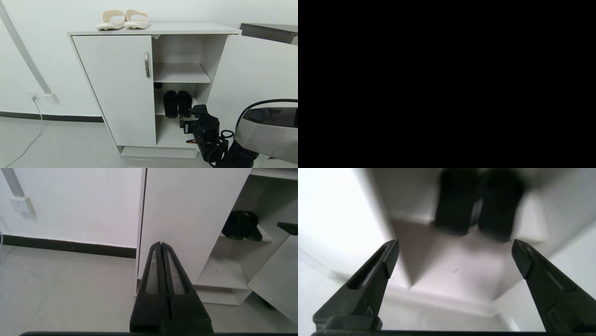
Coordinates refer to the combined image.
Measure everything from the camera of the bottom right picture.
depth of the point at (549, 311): 8 centimeters
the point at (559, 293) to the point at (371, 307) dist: 9 centimeters
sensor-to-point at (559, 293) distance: 7 centimeters
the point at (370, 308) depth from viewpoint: 8 centimeters
